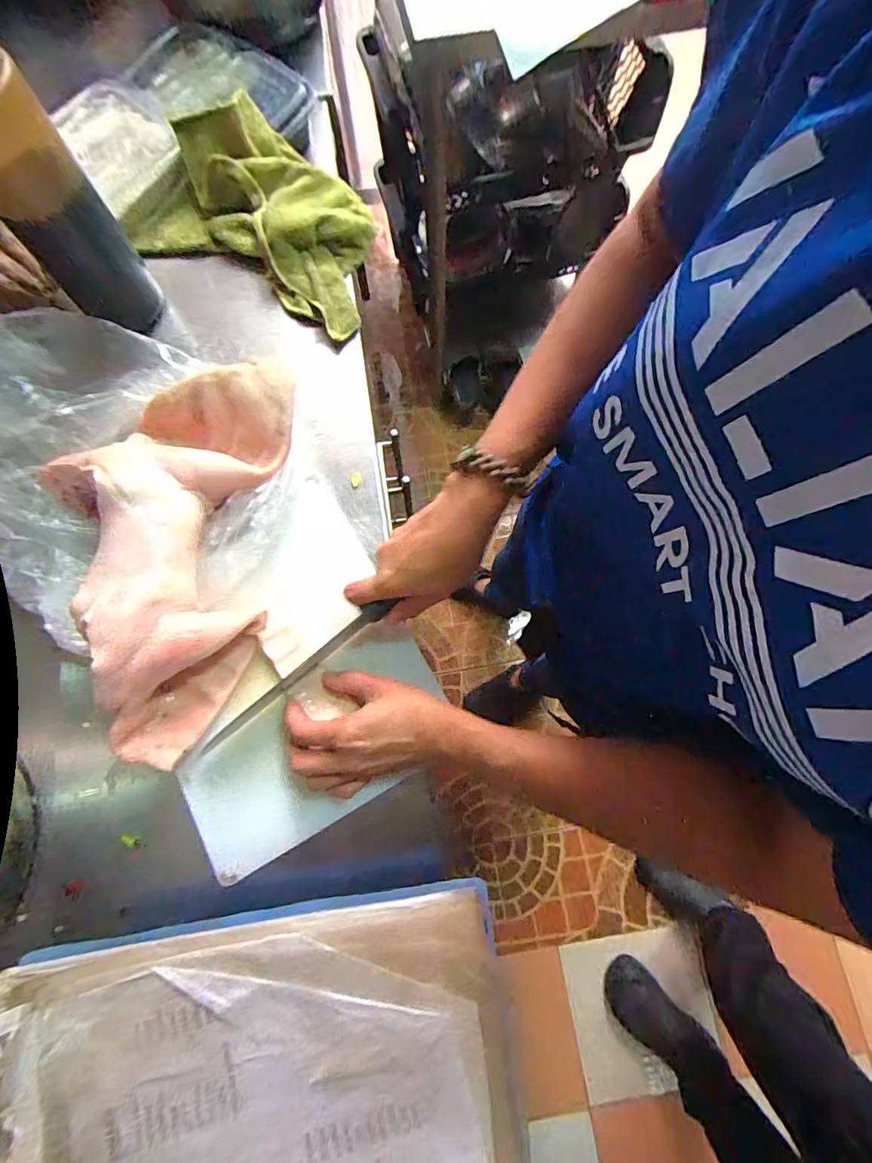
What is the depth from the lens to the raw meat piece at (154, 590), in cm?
39.5
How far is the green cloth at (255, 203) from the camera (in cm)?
49.5
